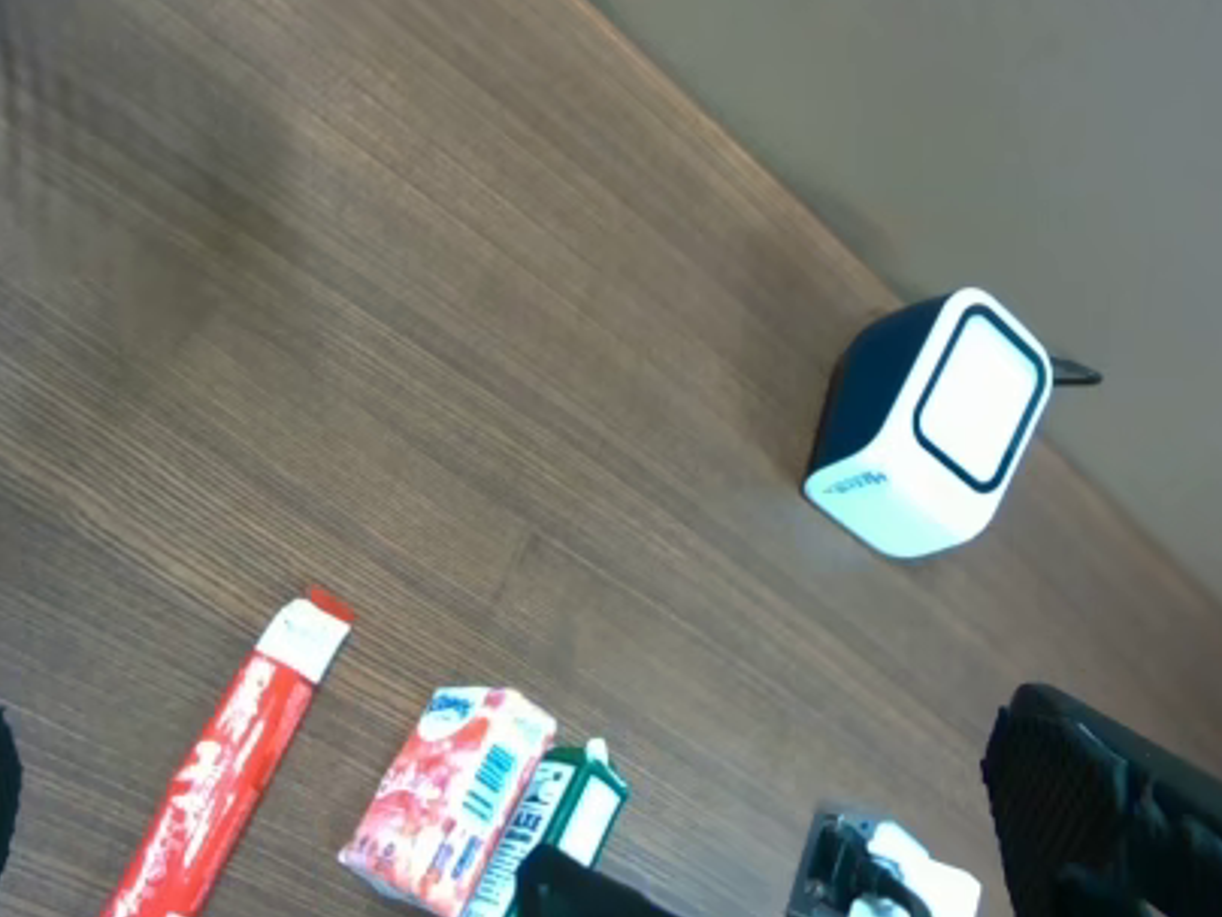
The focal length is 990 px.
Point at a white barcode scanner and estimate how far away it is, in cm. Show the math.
Pixel: (945, 373)
Endpoints: (847, 525), (1011, 315)
Apparent size = √((1011 − 847)² + (525 − 315)²) = 266 px
True size ≈ 13.8 cm
Depth = focal length × true size / apparent size = 990 × 13.8 / 266 = 51.4 cm
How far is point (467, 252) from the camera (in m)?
0.450
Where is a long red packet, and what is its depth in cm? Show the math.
Pixel: (225, 770)
Endpoints: (193, 754), (262, 791)
Apparent size = √((262 − 193)² + (791 − 754)²) = 78 px
True size ≈ 2.7 cm
Depth = focal length × true size / apparent size = 990 × 2.7 / 78 = 34.3 cm
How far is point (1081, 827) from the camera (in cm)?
8.0
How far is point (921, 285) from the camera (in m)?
0.609
